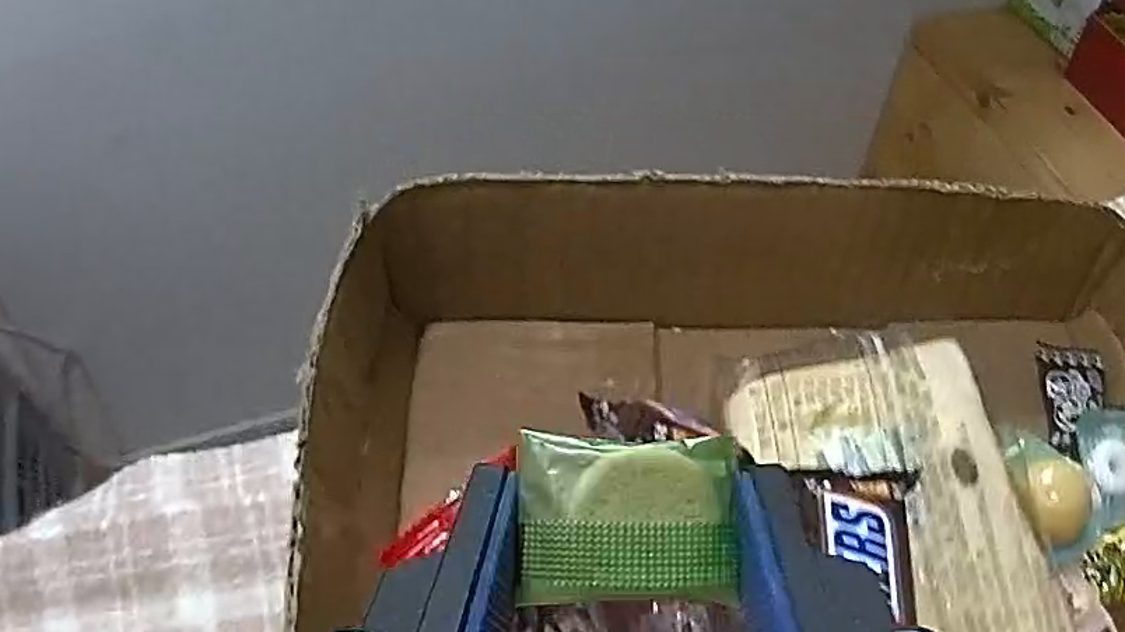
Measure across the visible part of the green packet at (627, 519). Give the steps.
Actual size ~ 2.4 cm
Edges: (627, 443), (627, 601)
Apparent size = 601 - 443 = 158 px
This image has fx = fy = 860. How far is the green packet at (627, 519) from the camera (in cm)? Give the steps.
Distance from the camera = focal length * actual size / apparent size = 860 * 2.4 / 158 = 13.1 cm
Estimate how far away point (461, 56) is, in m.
0.676
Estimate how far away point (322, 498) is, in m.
0.192
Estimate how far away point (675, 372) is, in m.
0.279
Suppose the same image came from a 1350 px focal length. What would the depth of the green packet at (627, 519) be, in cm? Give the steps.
Distance from the camera = focal length * actual size / apparent size = 1350 * 2.4 / 158 = 20.5 cm
